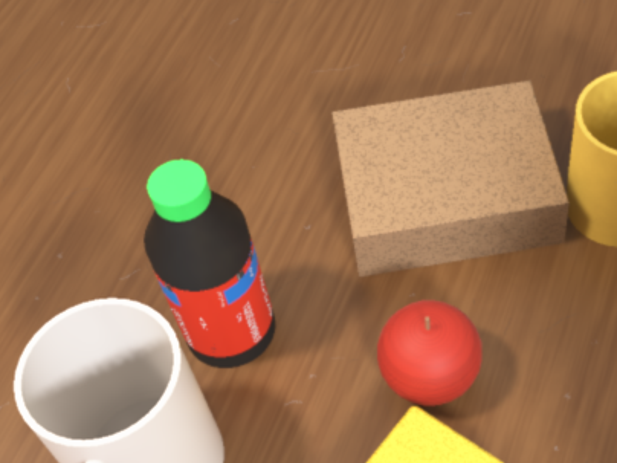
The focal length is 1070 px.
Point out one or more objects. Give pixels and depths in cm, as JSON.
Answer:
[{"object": "bottle", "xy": [208, 268], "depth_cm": 57.3}, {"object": "mug", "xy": [107, 393], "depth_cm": 62.5}]

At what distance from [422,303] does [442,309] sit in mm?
13

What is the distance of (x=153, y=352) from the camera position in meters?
0.596

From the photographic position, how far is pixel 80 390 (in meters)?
0.604

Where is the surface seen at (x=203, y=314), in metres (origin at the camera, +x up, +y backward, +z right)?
(-0.046, -0.605, -0.058)

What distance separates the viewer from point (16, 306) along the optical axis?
0.704 m

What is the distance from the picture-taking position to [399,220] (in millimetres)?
650

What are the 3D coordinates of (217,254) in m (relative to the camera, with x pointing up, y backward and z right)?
(-0.012, -0.572, -0.048)

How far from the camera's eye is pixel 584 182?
0.643m

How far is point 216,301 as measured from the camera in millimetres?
596

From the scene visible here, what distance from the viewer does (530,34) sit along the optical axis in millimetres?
790

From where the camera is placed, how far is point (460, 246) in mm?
668

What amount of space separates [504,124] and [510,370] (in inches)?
6.38
